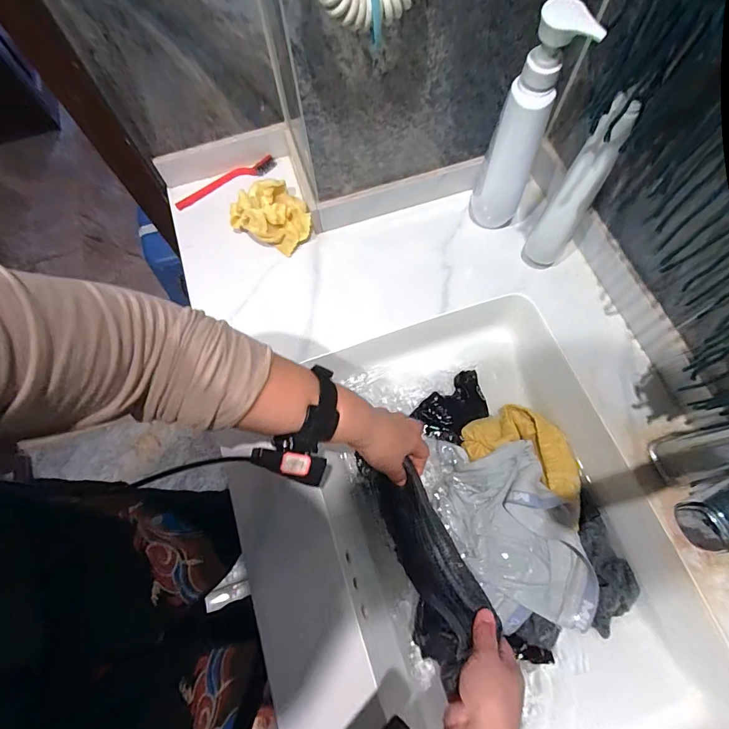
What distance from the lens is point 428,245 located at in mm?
579

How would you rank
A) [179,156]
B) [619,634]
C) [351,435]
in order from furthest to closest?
[179,156] → [619,634] → [351,435]

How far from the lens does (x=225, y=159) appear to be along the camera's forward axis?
2.031 feet

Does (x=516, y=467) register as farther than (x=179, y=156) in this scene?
No

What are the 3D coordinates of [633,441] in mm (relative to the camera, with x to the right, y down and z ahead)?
(317, 91, 484)

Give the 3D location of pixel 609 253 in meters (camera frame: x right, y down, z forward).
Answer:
(0.315, -0.143, 0.529)

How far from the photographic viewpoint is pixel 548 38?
0.379m

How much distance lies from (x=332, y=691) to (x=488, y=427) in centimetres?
34.4

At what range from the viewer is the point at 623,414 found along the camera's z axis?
0.497 metres

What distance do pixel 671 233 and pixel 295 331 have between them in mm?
452

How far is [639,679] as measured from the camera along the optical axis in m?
0.454

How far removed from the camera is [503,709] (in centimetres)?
34.5

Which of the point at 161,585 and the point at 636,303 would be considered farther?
the point at 636,303

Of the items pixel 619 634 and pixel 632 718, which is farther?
pixel 619 634

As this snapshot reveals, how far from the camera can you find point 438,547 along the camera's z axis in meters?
0.487

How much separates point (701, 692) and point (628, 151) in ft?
1.921

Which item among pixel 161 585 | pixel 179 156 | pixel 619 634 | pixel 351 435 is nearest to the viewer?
pixel 161 585

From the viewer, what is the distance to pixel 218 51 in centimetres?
51.3

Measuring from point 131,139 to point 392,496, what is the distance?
0.580 m

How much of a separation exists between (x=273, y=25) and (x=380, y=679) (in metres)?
0.759

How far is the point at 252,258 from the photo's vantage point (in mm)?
601

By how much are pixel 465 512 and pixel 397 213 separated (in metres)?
0.426

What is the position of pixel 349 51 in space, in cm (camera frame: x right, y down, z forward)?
(-1.4, -30.5, 40.1)
